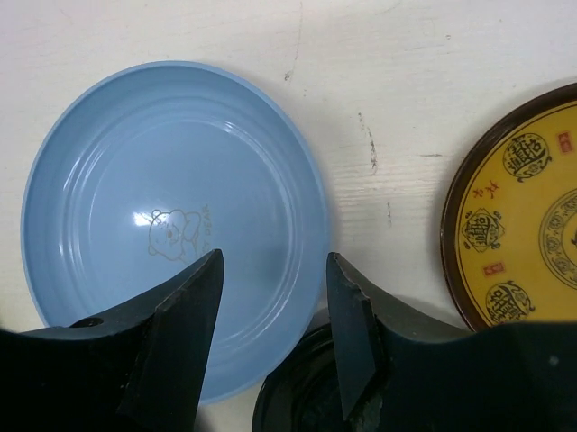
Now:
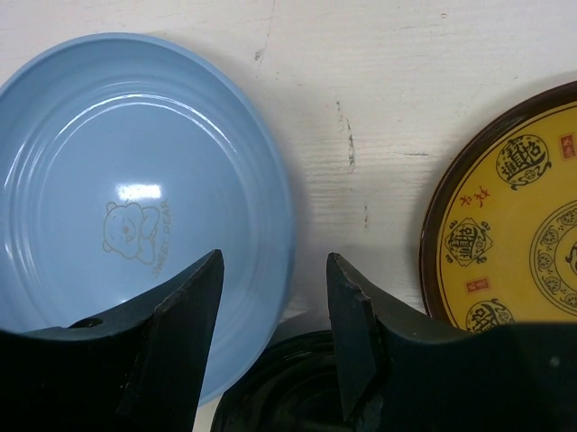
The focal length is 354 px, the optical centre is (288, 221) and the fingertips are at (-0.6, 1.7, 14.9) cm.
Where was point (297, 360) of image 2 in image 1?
[327, 347]
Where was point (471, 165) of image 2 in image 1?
[480, 161]
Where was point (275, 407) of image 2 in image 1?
[310, 393]
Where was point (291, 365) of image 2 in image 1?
[323, 352]
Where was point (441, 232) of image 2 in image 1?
[458, 222]
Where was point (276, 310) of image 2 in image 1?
[312, 302]
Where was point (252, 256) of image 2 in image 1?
[287, 254]
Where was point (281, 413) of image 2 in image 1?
[316, 399]
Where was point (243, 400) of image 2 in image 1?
[284, 384]
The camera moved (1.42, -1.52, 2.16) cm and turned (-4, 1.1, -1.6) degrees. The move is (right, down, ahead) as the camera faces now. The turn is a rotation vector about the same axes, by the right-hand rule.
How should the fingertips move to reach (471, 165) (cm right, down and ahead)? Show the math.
Same point in image 1: (480, 161)
Lens distortion: small
Corrected for the turn = (480, 161) rotated by (4, -1.1, 1.6) degrees = (476, 141)
Disparity in y = 141 − 165 = -24 px
Pixels from centre = 141 − 221 = -80 px
Depth = (focal length × move down − pixels from centre × move ahead) / disparity = (354 × (-1.52) − (-80) × 2.16) / (-24) = (-538.08 − (-172.8)) / (-24) = -365.28 / (-24) = 15.2 cm
Right of the camera = (x − centre x) × depth / focal length = (471 − 288) × 15.2 / 354 = 7.9 cm
Down from the camera = (y − centre y) × depth / focal length = (165 − 221) × 15.2 / 354 = -2.4 cm
From the fingertips = (right, down, depth) − fingertips = (7.9, -2.4, 15.2) − (-0.6, 1.7, 14.9) = (8.5, -4.1, 0.3) cm
If I closed now, would that point be between the fingertips? no
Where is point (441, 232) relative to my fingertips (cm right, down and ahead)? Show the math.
Same point in image 1: (458, 222)
Lens distortion: small
Corrected for the turn = (458, 222) rotated by (4, -1.1, 1.6) degrees = (450, 202)
Disparity in y = 202 − 232 = -30 px
Pixels from centre = 202 − 221 = -19 px
Depth = (focal length × move down − pixels from centre × move ahead) / disparity = (354 × (-1.52) − (-19) × 2.16) / (-30) = (-538.08 − (-41.04)) / (-30) = -497.04 / (-30) = 16.6 cm
Right of the camera = (x − centre x) × depth / focal length = (441 − 288) × 16.6 / 354 = 7.2 cm
Down from the camera = (y − centre y) × depth / focal length = (232 − 221) × 16.6 / 354 = 0.5 cm
From the fingertips = (right, down, depth) − fingertips = (7.2, 0.5, 16.6) − (-0.6, 1.7, 14.9) = (7.8, -1.2, 1.7) cm
If I closed now, would that point be between the fingertips? no
